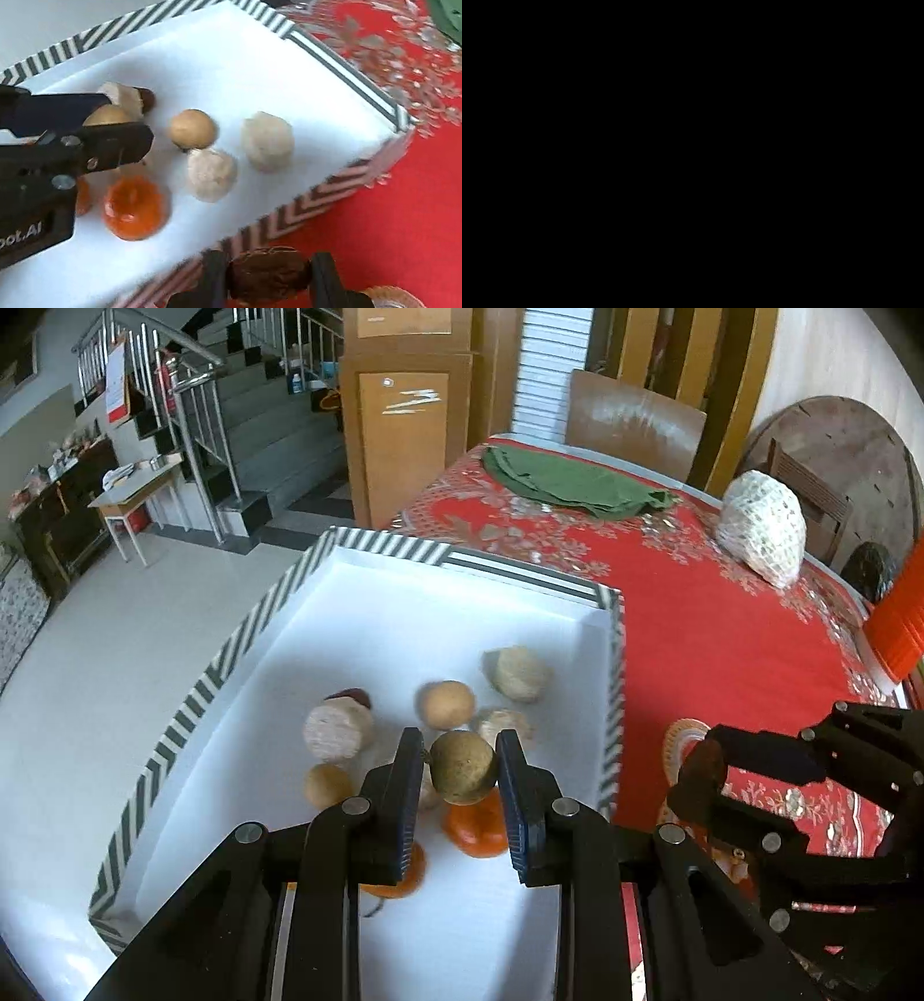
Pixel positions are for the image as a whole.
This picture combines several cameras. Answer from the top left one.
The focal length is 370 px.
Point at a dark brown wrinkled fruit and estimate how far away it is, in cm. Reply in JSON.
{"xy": [268, 274], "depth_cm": 11.2}
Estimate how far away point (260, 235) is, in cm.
17.8
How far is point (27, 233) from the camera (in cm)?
8.0
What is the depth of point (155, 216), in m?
0.186
